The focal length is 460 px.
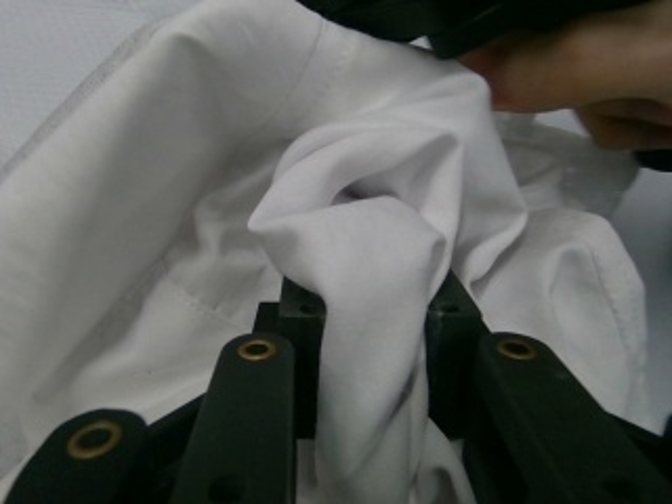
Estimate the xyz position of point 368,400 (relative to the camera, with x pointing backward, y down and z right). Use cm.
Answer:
(-7.6, 2.5, 0.5)

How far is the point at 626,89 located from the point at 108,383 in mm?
166

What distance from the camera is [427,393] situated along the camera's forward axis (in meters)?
0.081

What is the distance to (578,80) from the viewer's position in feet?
0.410

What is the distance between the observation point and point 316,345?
7.9cm

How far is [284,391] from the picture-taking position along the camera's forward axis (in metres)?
0.061

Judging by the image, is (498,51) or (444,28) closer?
(444,28)

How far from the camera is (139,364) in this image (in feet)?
0.440

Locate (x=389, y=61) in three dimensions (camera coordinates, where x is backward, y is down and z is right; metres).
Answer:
(-0.100, -0.042, 0.012)

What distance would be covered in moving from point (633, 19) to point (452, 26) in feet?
0.170

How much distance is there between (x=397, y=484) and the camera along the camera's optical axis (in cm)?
7.6

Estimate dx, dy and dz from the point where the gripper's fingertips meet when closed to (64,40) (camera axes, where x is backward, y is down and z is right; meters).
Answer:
(-0.146, -0.133, -0.165)

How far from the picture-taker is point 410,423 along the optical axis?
3.08 inches

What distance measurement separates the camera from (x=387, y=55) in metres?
0.100

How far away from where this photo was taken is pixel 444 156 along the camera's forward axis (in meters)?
0.099

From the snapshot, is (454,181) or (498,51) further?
(498,51)

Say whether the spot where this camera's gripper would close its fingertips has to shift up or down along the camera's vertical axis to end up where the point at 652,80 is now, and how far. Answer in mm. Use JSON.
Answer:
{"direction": "up", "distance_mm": 51}

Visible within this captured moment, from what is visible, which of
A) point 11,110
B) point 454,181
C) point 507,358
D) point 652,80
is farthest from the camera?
point 11,110

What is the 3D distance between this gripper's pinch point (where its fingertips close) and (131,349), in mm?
73

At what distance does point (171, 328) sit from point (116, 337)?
19 mm

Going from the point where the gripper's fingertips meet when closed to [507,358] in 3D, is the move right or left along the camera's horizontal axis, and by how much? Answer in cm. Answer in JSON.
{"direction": "right", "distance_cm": 2.2}

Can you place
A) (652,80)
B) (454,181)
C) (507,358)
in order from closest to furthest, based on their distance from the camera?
(507,358)
(454,181)
(652,80)

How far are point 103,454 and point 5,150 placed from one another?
8.67 inches

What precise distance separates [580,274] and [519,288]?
18 millimetres

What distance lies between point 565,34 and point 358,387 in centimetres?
10.8

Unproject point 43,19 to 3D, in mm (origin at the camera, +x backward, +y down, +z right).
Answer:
(-271, -144, -182)
